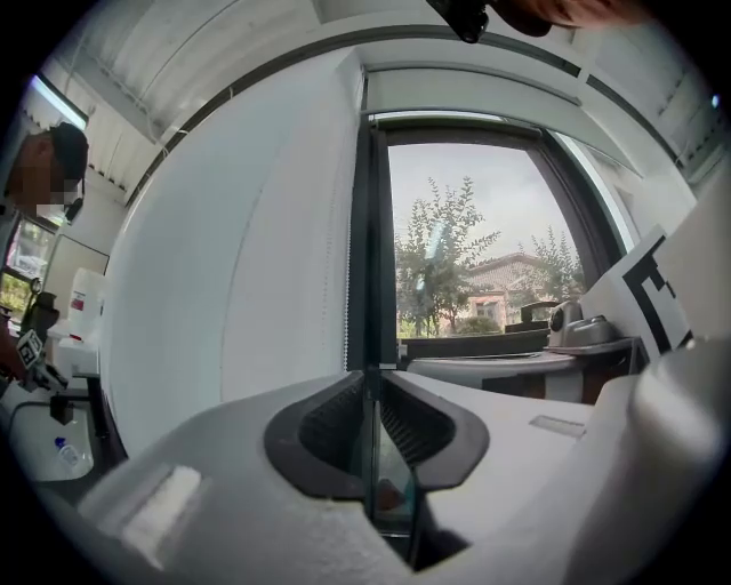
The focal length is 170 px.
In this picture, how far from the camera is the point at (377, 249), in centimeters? ~36.6 centimeters
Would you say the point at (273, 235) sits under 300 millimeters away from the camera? yep
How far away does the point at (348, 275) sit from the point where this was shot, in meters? ~0.319 meters
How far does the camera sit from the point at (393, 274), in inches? ~13.7 inches
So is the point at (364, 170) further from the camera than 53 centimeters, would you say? nope
